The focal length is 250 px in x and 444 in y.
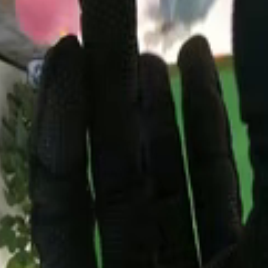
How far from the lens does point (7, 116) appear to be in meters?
2.924

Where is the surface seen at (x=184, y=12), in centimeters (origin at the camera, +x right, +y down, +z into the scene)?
(2.9, -3.9, 14.1)

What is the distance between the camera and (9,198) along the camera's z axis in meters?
2.814

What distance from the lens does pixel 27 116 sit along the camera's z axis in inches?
114.10

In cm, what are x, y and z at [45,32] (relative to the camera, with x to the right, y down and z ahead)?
(-5.5, -3.6, 16.4)

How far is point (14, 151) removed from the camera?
2.832 m

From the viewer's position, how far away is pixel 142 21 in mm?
245

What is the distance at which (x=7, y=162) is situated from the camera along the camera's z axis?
2.825 m

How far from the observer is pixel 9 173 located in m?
2.830

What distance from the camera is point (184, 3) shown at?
13.8 centimetres

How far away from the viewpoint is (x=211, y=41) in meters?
0.288

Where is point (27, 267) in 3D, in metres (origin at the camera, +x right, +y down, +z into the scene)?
(-1.150, 0.816, 2.849)
